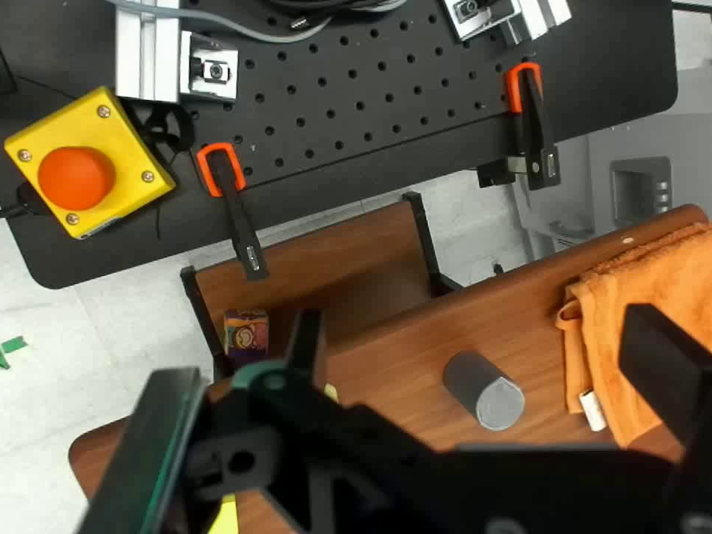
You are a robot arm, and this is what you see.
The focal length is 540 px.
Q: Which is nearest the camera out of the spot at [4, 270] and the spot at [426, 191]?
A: the spot at [4, 270]
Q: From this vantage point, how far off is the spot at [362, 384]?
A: 18.2 inches
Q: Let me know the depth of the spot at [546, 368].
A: 19.9 inches
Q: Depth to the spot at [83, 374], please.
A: 44.4 inches
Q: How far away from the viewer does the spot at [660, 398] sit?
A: 5.4 inches
